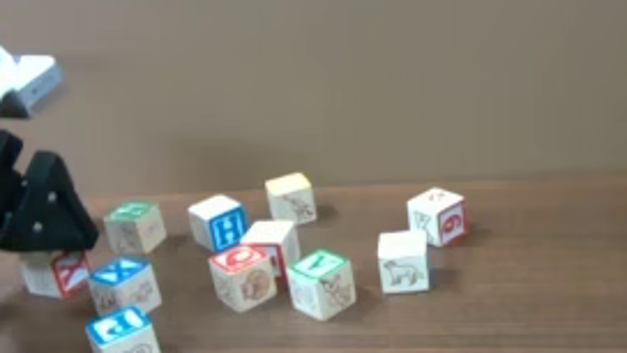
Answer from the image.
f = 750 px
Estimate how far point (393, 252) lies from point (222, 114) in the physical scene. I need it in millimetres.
Approximately 247 millimetres
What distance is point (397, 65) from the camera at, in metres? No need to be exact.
Approximately 0.60 metres
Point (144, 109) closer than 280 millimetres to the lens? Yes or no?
No
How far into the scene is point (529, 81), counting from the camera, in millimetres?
Approximately 577 millimetres
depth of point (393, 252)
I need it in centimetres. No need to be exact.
Approximately 46 centimetres
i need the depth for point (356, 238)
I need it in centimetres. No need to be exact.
Approximately 55 centimetres
